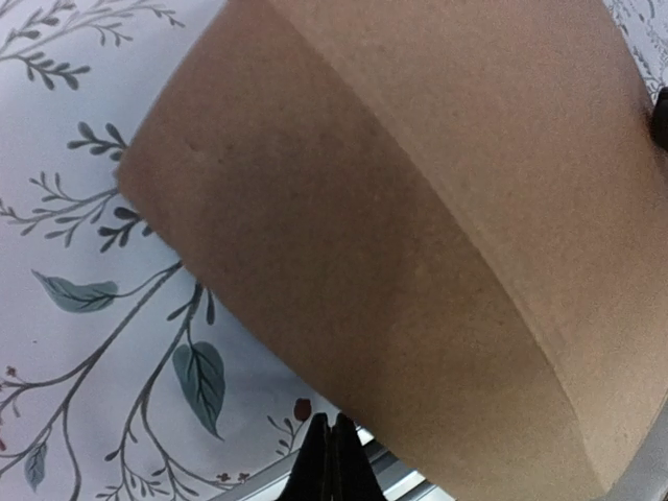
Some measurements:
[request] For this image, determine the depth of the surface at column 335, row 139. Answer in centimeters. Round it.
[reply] about 5 centimeters
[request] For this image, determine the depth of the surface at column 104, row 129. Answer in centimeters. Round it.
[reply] about 8 centimeters
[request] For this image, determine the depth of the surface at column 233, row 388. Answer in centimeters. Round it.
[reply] about 10 centimeters
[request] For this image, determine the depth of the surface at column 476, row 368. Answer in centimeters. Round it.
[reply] about 6 centimeters
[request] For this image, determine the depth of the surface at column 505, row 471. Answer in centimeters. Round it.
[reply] about 8 centimeters
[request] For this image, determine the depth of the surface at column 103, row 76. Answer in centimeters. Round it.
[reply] about 8 centimeters
